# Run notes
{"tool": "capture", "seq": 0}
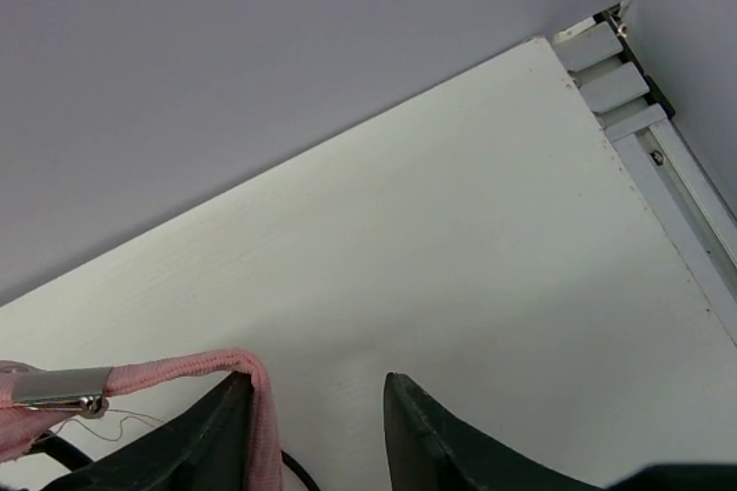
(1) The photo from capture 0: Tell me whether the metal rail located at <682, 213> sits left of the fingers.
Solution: No.
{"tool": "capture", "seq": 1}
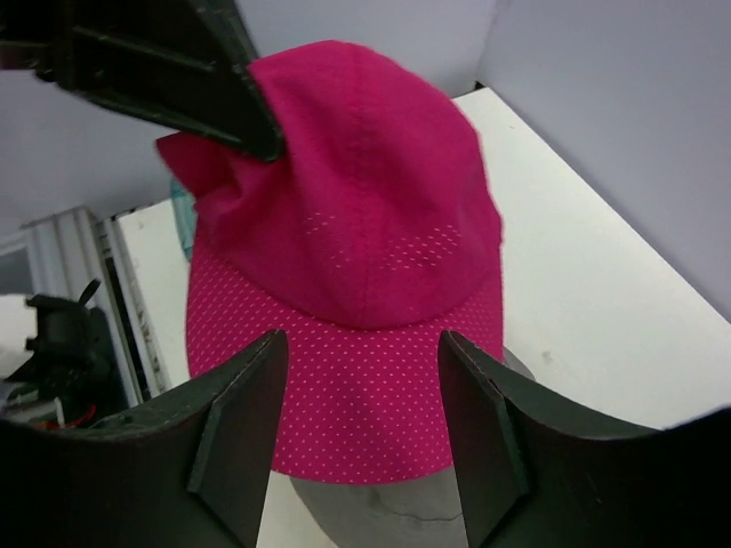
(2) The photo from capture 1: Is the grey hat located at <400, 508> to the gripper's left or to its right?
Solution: Right.
